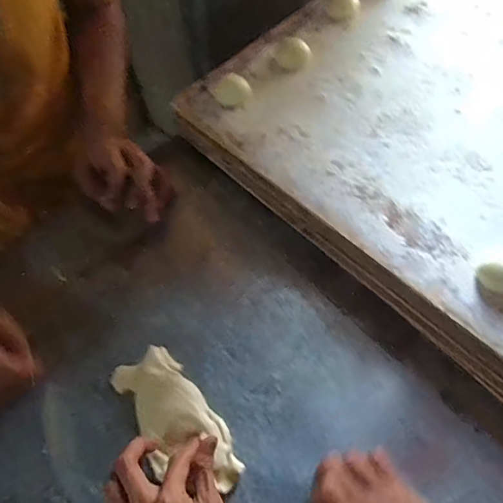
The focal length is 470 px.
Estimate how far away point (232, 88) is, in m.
0.60
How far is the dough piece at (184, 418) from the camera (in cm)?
46.0
